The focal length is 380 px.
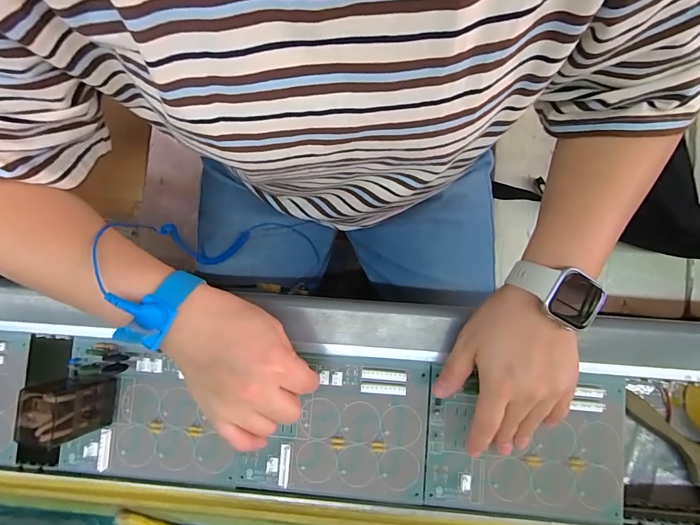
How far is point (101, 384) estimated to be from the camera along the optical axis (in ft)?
1.117

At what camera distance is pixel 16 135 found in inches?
10.06

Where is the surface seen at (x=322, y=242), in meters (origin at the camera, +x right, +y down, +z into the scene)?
(-0.039, -0.028, 0.544)

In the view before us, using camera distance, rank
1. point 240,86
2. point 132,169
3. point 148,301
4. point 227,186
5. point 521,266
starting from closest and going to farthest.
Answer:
point 240,86
point 148,301
point 521,266
point 132,169
point 227,186

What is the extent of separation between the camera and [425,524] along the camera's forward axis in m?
0.321

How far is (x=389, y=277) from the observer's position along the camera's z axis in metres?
0.521

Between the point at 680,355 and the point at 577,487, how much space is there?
5.54 inches

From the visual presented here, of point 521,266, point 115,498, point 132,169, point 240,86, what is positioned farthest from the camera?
point 132,169

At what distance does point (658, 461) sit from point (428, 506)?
0.882ft

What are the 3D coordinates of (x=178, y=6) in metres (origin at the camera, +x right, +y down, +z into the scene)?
(-0.082, -0.122, 0.185)

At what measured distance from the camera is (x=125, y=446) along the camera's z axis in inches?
13.84

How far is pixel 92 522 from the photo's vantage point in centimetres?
32.8

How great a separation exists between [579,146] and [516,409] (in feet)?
0.710

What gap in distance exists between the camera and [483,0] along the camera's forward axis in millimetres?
181

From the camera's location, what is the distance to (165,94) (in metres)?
0.221

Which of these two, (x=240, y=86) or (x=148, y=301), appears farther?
(x=148, y=301)

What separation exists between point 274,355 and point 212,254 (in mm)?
305

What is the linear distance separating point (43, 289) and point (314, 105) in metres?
0.224

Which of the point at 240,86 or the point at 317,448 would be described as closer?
the point at 240,86

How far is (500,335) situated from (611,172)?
15.0 cm

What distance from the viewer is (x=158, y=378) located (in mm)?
353

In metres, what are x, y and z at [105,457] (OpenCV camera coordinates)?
(-0.221, 0.177, 0.348)

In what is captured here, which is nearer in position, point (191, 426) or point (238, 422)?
point (238, 422)
